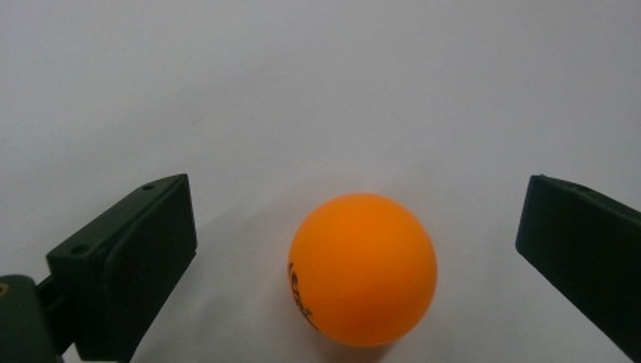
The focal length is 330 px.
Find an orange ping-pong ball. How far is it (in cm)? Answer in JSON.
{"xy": [362, 269], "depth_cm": 7.7}
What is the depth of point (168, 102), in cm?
13.1
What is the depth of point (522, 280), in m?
0.117
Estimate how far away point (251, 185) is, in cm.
12.0
